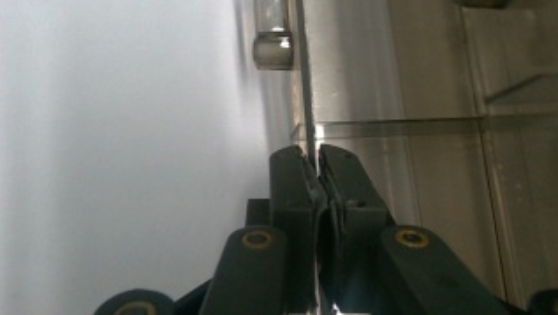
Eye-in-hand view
measured depth of pixel column 201, row 0: 136 mm.
Distance (pixel column 185, row 125, pixel column 43, row 212): 54 mm.
pixel column 185, row 125 depth estimate: 112 mm.
